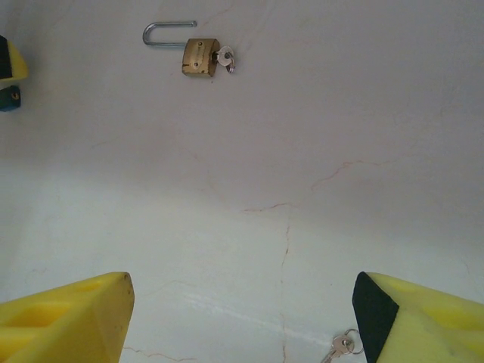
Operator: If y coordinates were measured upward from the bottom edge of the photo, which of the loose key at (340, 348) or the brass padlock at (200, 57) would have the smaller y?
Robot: the loose key
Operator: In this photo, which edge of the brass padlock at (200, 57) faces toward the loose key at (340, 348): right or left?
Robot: right
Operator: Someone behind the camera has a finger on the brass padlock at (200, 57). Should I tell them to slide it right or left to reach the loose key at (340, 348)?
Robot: right
